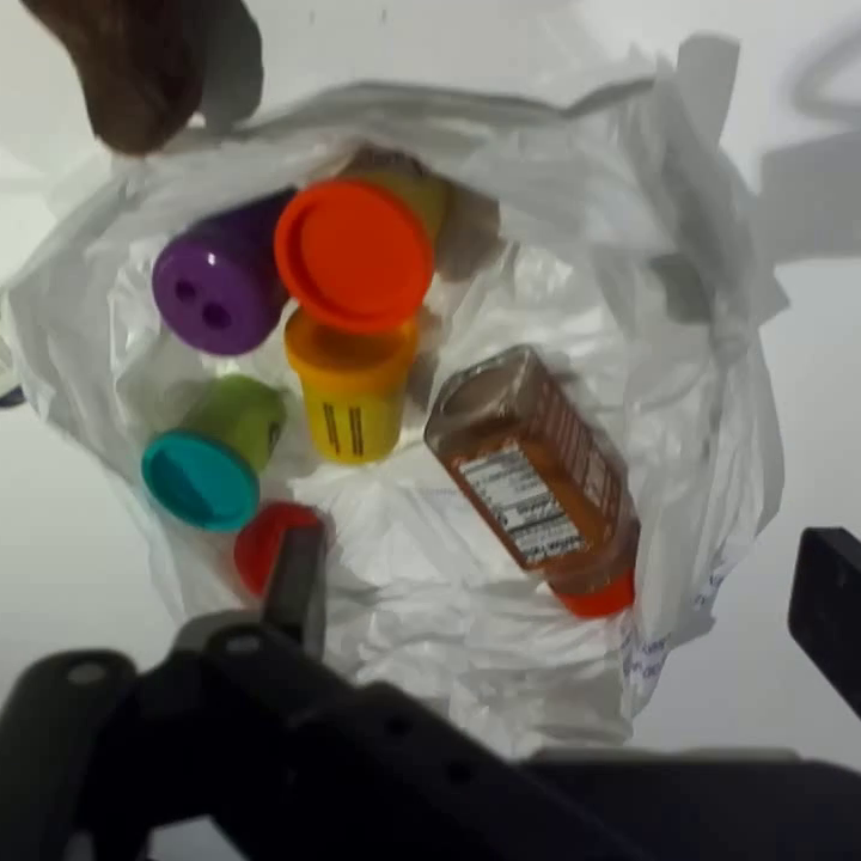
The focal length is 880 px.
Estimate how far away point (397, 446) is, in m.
0.39
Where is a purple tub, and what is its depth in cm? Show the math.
Pixel: (217, 293)
Edge pixels: (214, 354), (223, 212)
Apparent span = √((223 - 214)² + (354 - 212)²) = 142 px
Actual span ≈ 5.0 cm
Depth = focal length · actual span / apparent span = 880 · 5.0 / 142 = 31.0 cm
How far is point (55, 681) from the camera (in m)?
0.10
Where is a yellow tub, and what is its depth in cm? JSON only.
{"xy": [354, 413], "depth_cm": 33.4}
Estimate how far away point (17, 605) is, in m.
0.60
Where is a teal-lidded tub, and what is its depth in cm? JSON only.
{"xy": [201, 477], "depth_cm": 37.1}
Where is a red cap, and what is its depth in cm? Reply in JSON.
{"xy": [597, 597], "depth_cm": 35.6}
